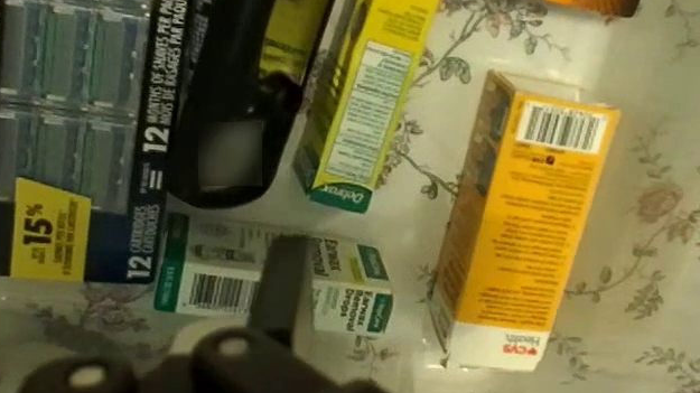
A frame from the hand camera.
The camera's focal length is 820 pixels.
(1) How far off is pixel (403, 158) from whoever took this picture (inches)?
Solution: 15.8 in
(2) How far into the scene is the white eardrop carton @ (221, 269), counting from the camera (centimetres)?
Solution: 35.6 cm
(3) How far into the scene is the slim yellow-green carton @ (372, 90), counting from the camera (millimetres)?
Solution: 337 mm
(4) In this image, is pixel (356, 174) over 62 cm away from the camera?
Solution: no
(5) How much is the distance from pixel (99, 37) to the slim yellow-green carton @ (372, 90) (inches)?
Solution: 4.4 in
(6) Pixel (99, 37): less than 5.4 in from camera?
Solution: no
